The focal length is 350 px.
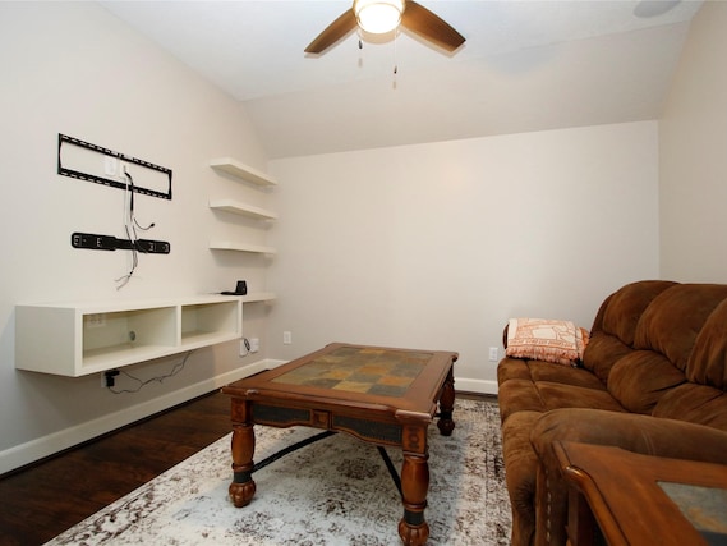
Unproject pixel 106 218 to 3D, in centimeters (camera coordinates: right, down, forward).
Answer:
(-159, -34, 218)

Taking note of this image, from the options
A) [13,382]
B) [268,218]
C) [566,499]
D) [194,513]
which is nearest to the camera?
[566,499]

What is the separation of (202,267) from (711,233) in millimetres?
3457

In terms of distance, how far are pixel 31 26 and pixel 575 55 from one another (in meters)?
3.28

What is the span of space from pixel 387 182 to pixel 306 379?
2287mm

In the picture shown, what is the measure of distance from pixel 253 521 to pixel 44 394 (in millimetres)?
1411

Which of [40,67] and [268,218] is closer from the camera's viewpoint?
[40,67]

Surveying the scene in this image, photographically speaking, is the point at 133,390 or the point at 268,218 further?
the point at 268,218

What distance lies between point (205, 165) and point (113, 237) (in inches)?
40.5

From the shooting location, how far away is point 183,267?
9.01ft

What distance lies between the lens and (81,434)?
2.06 metres

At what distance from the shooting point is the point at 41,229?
1.86 m

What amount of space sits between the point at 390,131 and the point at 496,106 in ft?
3.02

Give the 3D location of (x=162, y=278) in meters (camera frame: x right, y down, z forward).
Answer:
(-1.46, 0.04, 2.57)

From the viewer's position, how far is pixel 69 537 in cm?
132

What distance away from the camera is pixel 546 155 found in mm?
2965

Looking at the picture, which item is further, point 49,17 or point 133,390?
point 133,390

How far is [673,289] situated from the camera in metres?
1.66

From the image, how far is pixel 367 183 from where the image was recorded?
11.4 ft

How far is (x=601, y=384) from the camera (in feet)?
6.28

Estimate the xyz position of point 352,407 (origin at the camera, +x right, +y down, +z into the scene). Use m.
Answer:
(-0.04, 0.52, 1.35)

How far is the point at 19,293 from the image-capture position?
1.78m

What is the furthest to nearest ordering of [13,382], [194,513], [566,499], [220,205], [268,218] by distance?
[268,218] → [220,205] → [13,382] → [194,513] → [566,499]
